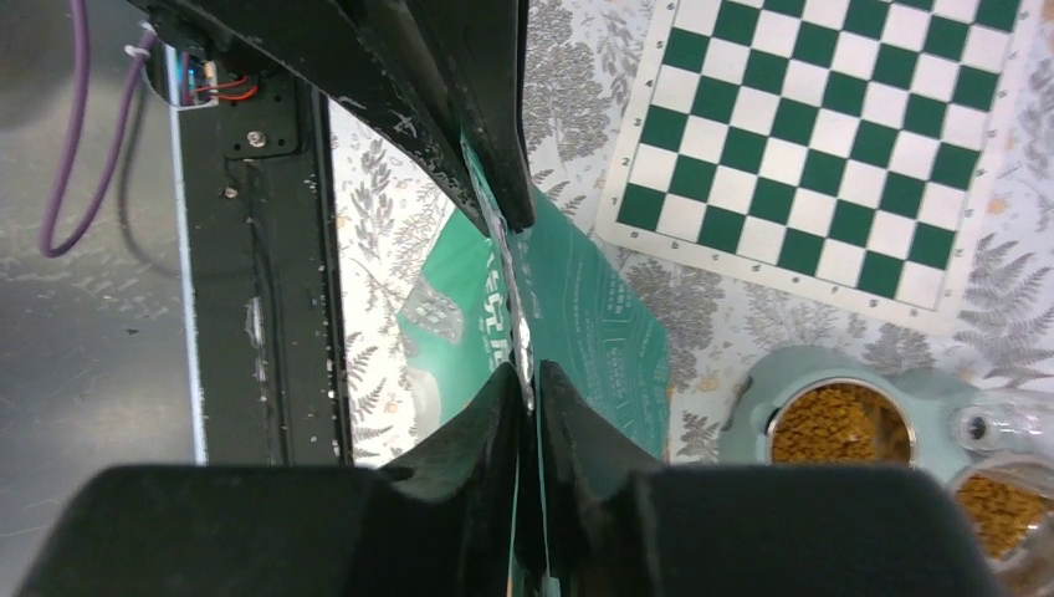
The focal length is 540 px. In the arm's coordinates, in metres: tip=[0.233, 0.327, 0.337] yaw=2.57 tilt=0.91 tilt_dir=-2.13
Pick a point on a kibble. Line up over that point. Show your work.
Kibble: at (839, 425)
Where the gripper would land: (529, 370)
Gap right in the image: about 0.254 m
Gap up in the image: about -0.073 m
Image right, in the arm's axes = (cos(yaw), sin(yaw)) = (cos(2.57), sin(2.57)) = (-0.841, 0.541)
Image up, in the arm's axes = (-sin(yaw), cos(yaw)) = (-0.541, -0.841)
Move = gap right * image right + gap up * image up = 0.254 * (-0.841, 0.541) + (-0.073) * (-0.541, -0.841) = (-0.174, 0.199) m
New position = tip + move = (0.233, 0.327) + (-0.174, 0.199) = (0.059, 0.526) m
Distance to move = sqrt((-0.174)^2 + 0.199^2) = 0.264 m
Already lined up (within 0.02 m)? 0.264 >= 0.02, so no
